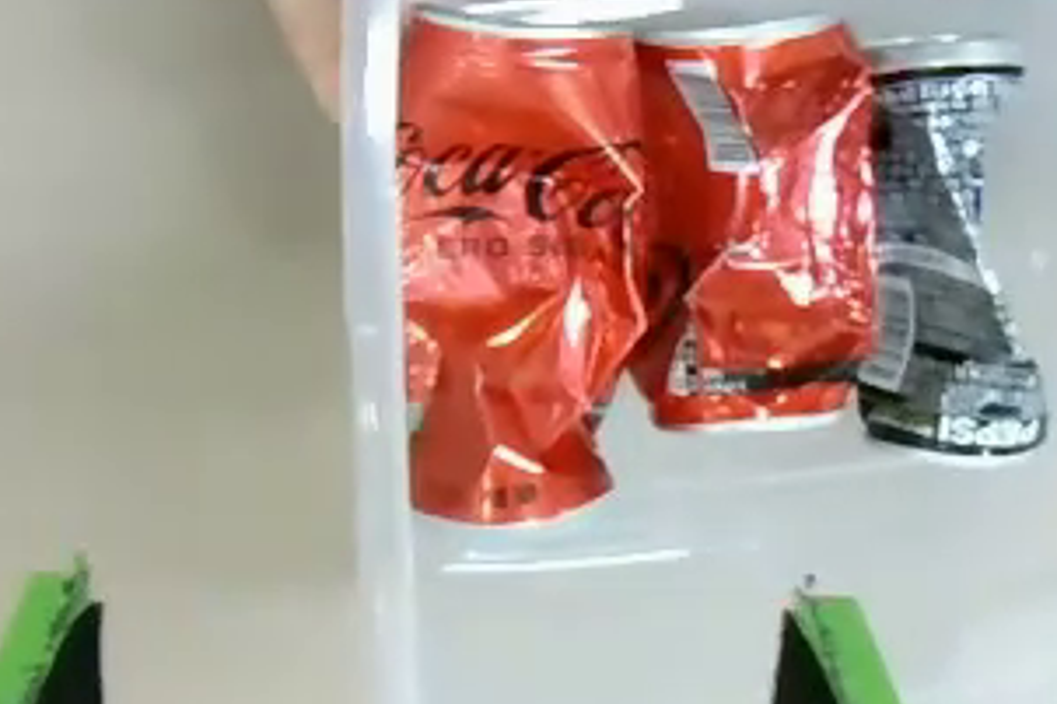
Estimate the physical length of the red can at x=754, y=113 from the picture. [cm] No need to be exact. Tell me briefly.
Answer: The physical length of the red can at x=754, y=113 comes to roughly 10 cm.
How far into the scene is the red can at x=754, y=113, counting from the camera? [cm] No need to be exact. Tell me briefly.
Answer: The red can at x=754, y=113 has a depth from the camera of 28 cm.
